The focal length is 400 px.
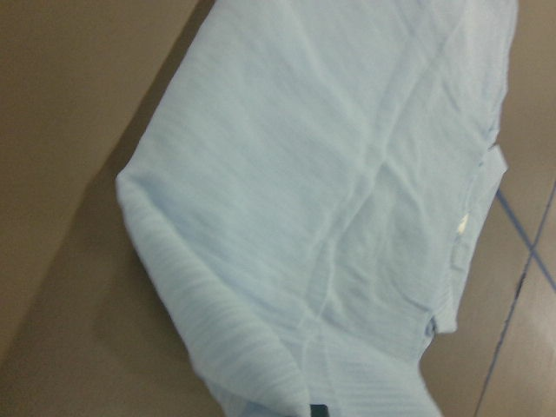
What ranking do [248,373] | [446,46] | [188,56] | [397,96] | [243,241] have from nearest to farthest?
[248,373] → [188,56] → [243,241] → [397,96] → [446,46]

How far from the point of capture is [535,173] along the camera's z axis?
1.820 feet

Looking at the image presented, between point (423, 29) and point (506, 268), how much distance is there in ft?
1.122

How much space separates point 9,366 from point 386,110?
0.305 meters

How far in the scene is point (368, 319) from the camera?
0.353 m

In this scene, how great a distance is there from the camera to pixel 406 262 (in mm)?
384

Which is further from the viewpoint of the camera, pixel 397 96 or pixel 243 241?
pixel 397 96

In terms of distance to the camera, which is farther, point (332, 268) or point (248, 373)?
point (332, 268)

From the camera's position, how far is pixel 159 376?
9.29 inches

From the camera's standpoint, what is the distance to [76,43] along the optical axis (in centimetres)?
19.0

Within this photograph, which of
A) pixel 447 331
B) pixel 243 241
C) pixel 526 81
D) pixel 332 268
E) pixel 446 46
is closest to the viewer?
pixel 243 241

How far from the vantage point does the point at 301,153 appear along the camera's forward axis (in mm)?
286

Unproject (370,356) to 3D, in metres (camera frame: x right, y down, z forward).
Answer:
(0.079, 0.125, 0.346)

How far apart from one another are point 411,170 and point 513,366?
0.415 m

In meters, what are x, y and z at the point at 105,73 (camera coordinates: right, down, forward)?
(-0.086, -0.068, 0.200)

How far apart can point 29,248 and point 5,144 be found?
49 mm

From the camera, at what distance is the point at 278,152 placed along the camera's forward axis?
27.3 centimetres

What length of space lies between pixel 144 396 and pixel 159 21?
0.208 metres

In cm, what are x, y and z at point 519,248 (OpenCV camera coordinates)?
(32.8, 5.2, 54.9)

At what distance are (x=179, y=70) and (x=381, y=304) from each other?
26.0cm

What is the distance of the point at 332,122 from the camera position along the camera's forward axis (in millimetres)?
301

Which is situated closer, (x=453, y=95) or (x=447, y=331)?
(x=453, y=95)

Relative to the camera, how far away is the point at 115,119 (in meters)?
0.205
